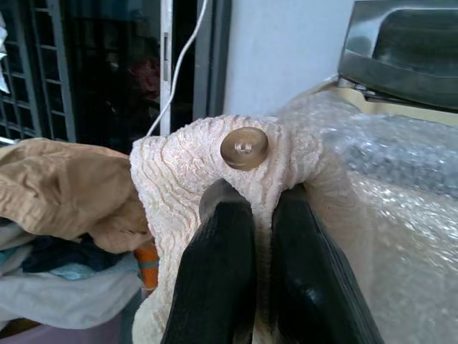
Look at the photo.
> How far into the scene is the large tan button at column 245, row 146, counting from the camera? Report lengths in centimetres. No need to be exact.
8 centimetres
